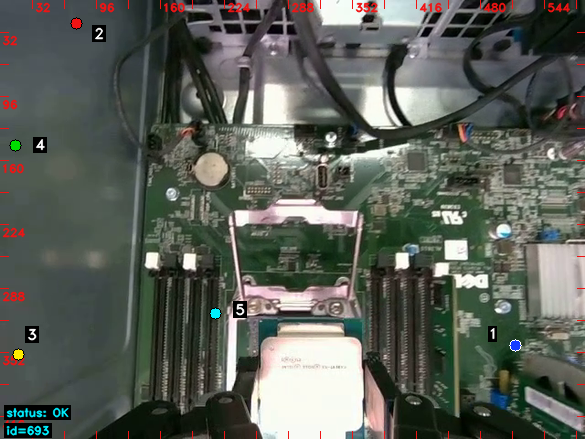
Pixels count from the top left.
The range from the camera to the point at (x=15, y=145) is 11.6 centimeters.
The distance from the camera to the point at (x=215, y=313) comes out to 20.5 centimeters.
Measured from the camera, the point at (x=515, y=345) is 20.6 centimeters away.
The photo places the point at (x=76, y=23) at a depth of 15.0 centimeters.
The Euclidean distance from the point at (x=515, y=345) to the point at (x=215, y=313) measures 17.3 centimeters.
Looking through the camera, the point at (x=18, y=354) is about 12.0 centimeters away.
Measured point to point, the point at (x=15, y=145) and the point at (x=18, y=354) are 6.9 centimeters apart.
